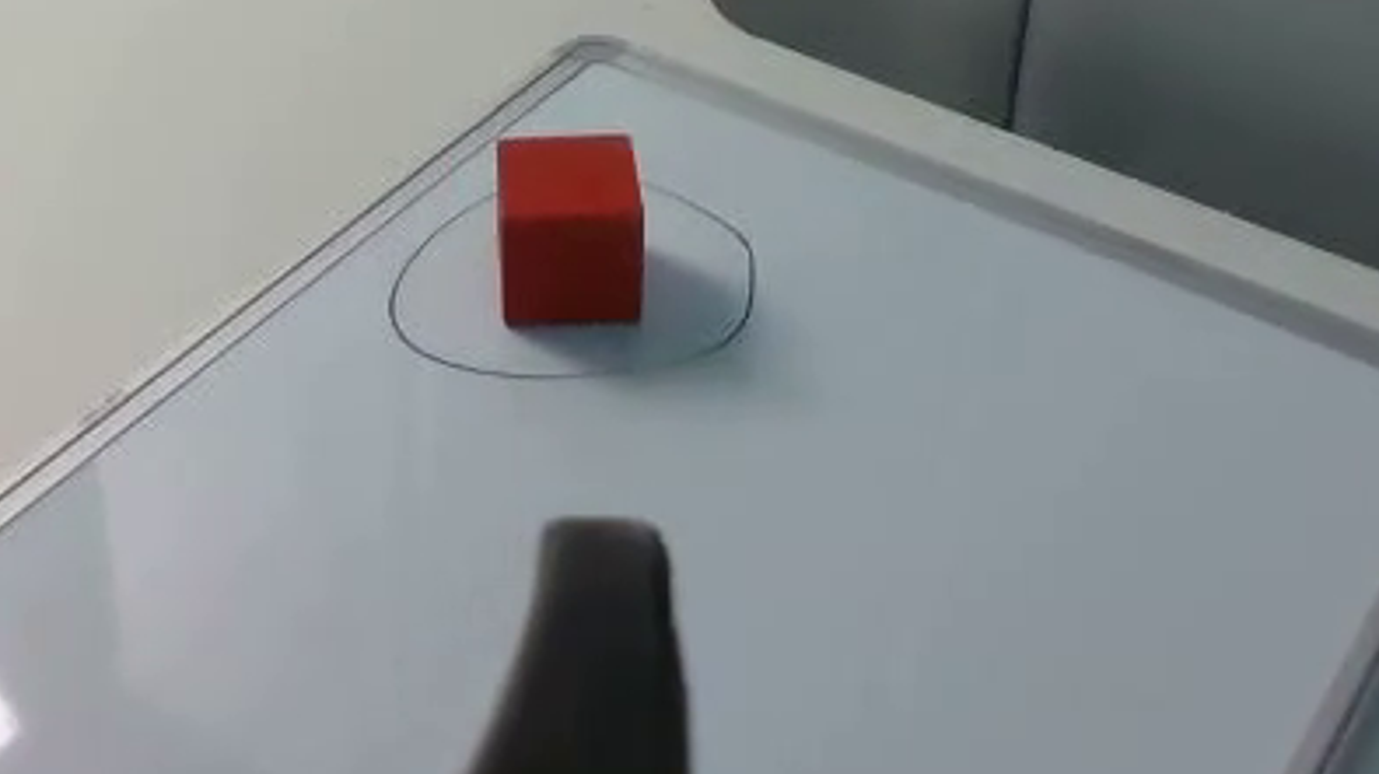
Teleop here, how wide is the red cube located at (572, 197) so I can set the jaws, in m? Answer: 0.048 metres
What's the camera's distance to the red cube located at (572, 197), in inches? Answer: 29.1 inches
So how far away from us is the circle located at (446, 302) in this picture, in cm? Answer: 77.9 centimetres
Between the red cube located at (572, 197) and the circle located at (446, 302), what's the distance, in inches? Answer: 2.8 inches
